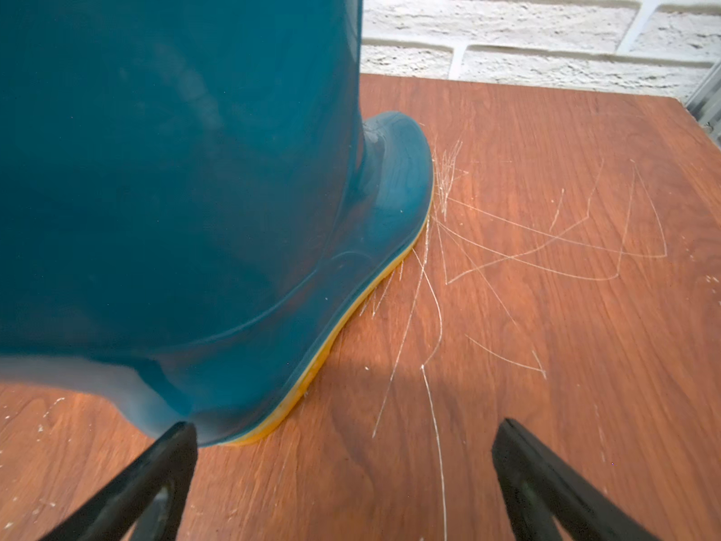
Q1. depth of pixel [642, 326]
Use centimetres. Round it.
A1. Approx. 18 centimeters.

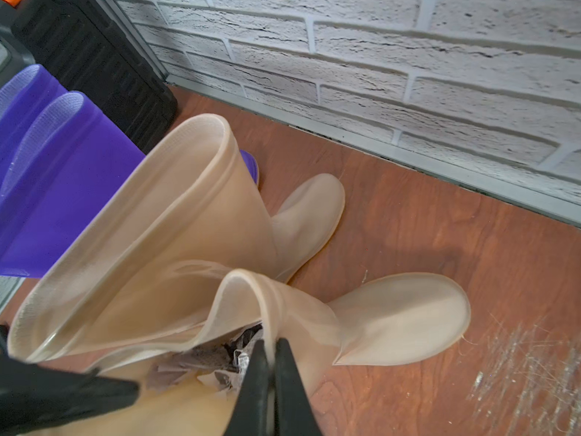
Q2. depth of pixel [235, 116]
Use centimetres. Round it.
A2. Approx. 48 centimeters.

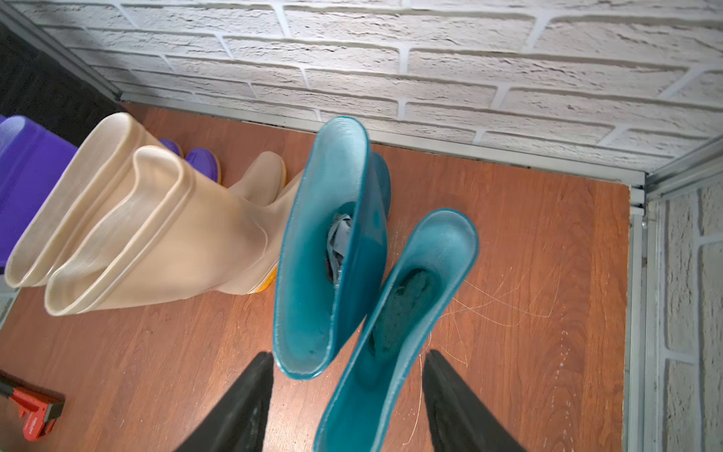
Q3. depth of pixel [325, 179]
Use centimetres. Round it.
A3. Approx. 22 centimeters.

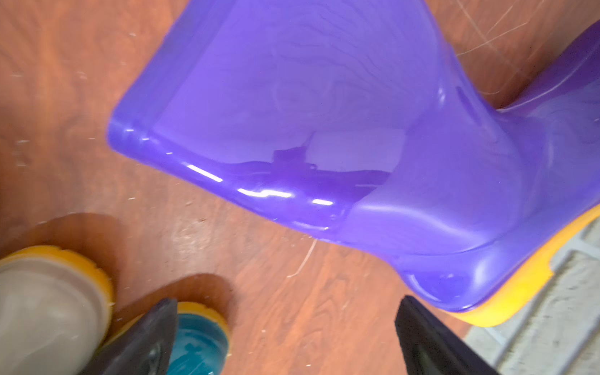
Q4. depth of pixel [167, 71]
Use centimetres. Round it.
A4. Approx. 14 centimeters.

